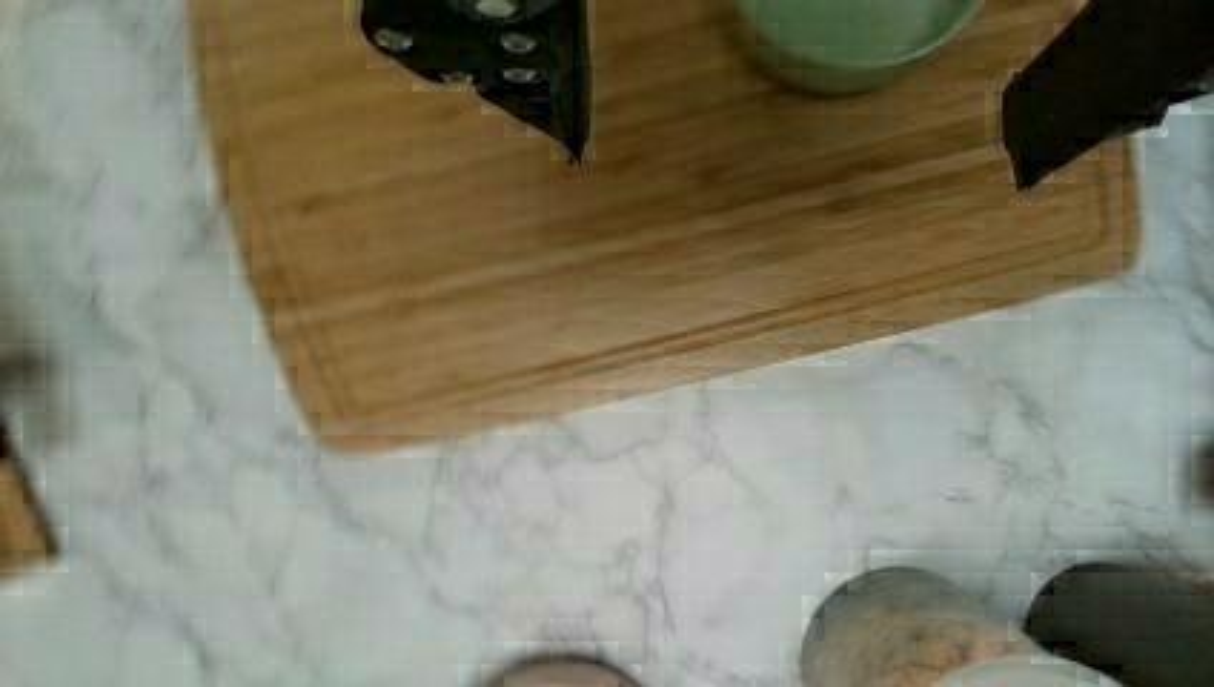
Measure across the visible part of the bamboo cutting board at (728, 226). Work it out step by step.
Physical size: about 42.8 cm
Endpoints: (236, 226), (1135, 226)
Size in pixels = 1135 - 236 = 899 px
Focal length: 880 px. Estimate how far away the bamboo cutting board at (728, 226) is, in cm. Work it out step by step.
Depth = focal length * physical size / size in pixels = 880 * 42.8 / 899 = 41.9 cm
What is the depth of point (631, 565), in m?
0.429
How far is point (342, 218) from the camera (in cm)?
42.3
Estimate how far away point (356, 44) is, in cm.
42.9
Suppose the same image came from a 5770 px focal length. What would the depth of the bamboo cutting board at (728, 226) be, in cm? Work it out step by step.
Depth = focal length * physical size / size in pixels = 5770 * 42.8 / 899 = 274.7 cm
